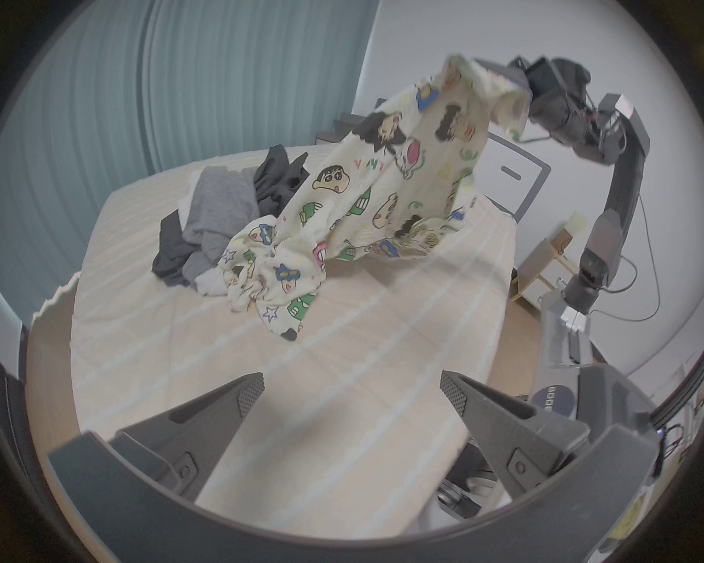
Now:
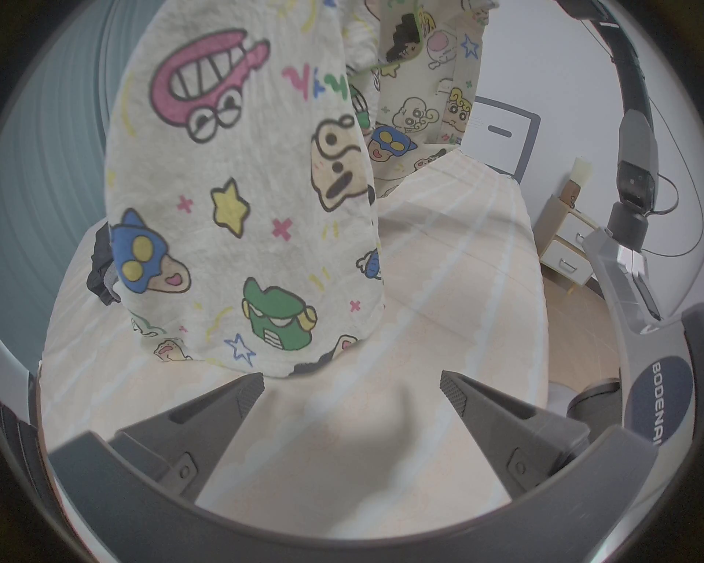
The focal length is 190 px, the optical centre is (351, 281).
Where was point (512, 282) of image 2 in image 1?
[476, 317]
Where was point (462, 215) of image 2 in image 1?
[455, 258]
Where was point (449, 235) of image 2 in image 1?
[441, 275]
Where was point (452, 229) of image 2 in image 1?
[445, 270]
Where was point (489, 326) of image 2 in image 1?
[452, 342]
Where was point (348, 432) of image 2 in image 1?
[372, 384]
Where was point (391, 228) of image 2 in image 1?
[402, 265]
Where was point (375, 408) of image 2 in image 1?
[386, 374]
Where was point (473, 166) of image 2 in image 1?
[479, 203]
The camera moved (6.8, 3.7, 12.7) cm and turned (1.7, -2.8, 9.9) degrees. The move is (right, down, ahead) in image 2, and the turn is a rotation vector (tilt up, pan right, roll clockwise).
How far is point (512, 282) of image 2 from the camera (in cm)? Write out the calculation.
Same point in image 1: (476, 317)
Lens distortion: too large to triangulate
Depth: about 22.6 cm
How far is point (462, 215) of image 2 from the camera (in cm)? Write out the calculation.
Same point in image 1: (455, 258)
Lens distortion: too large to triangulate
Depth: about 36.1 cm
